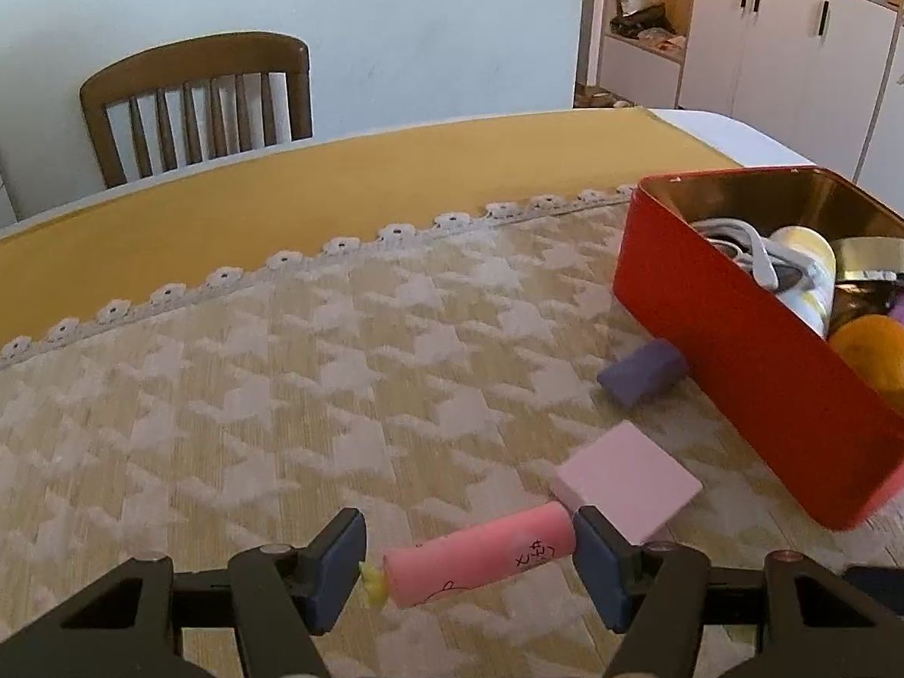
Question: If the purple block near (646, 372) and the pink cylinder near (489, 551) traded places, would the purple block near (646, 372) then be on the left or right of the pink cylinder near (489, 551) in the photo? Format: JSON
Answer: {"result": "left"}

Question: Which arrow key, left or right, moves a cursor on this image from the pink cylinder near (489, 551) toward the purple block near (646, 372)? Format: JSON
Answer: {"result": "right"}

